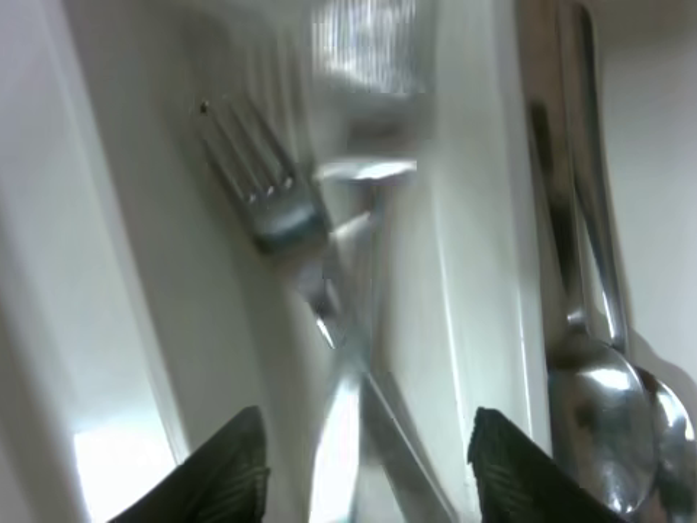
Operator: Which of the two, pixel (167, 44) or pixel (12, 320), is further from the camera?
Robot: I think pixel (12, 320).
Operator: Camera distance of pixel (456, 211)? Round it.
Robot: Somewhere near 16 cm.
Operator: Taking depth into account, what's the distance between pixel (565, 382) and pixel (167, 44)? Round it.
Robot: It's about 18 cm.
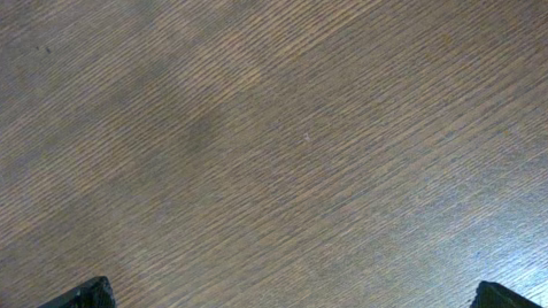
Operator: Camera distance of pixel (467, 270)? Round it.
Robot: Somewhere near 21 cm.
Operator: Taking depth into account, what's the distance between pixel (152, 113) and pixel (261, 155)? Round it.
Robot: It's about 7 cm.
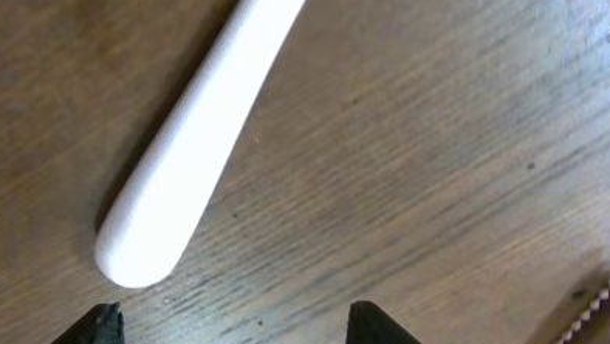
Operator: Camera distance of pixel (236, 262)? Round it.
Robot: Somewhere near 15 cm.
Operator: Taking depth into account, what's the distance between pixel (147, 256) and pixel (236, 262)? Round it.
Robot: It's about 3 cm.
